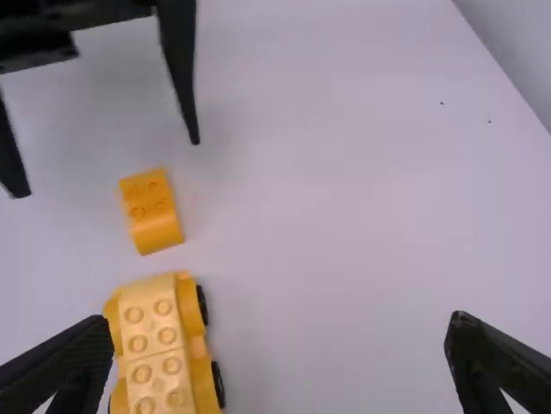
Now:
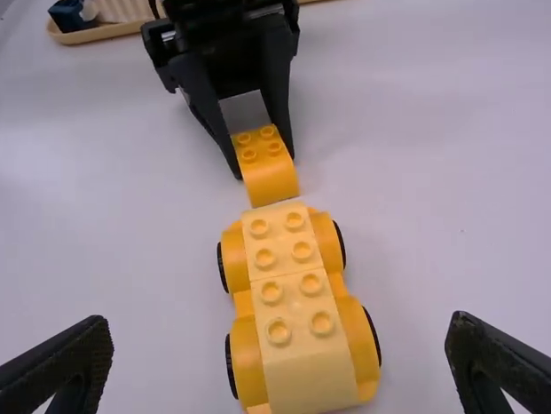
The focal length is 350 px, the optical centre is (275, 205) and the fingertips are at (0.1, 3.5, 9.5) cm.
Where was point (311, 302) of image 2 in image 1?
[170, 380]
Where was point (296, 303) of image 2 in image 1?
[159, 380]
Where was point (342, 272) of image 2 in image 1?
[203, 332]
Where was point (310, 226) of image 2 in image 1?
[175, 306]
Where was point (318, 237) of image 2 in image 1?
[181, 313]
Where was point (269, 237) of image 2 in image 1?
[141, 322]
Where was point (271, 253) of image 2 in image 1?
[142, 338]
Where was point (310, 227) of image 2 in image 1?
[174, 309]
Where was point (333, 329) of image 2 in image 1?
[184, 401]
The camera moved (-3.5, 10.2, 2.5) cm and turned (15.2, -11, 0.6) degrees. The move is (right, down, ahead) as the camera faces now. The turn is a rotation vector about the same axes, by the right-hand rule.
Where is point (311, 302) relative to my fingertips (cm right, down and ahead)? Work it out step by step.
Same point in image 1: (170, 380)
Lens distortion: small
Corrected for the turn = (170, 380) rotated by (-15.2, 11, -0.6) degrees = (230, 507)
Parallax in y = 507 − 302 = 205 px
Pixels from centre = 507 − 205 = 302 px
Depth = (focal length × move down − pixels from centre × move ahead) / parallax = (350 × 10.2 − 302 × 2.5) / 205 = (3570 − 755) / 205 = 2815 / 205 = 13.7 cm
Right of the camera = (x − centre x) × depth / focal length = (311 − 275) × 13.7 / 350 = 1.4 cm
Down from the camera = (y − centre y) × depth / focal length = (302 − 205) × 13.7 / 350 = 3.8 cm
From the fingertips = (right, down, depth) − fingertips = (1.4, 3.8, 13.7) − (0.1, 3.5, 9.5) = (1.3, 0.3, 4.2) cm
Between the fingers? no
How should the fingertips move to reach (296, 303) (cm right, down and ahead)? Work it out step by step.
Same point in image 1: (159, 380)
Lens distortion: small
Corrected for the turn = (159, 380) rotated by (-15.2, 11, -0.6) degrees = (218, 505)
Parallax in y = 505 − 303 = 202 px
Pixels from centre = 505 − 205 = 300 px
Depth = (focal length × move down − pixels from centre × move ahead) / parallax = (350 × 10.2 − 300 × 2.5) / 202 = (3570 − 750) / 202 = 2820 / 202 = 14.0 cm
Right of the camera = (x − centre x) × depth / focal length = (296 − 275) × 14.0 / 350 = 0.8 cm
Down from the camera = (y − centre y) × depth / focal length = (303 − 205) × 14.0 / 350 = 3.9 cm
From the fingertips = (right, down, depth) − fingertips = (0.8, 3.9, 14.0) − (0.1, 3.5, 9.5) = (0.7, 0.4, 4.5) cm
Between the fingers? no
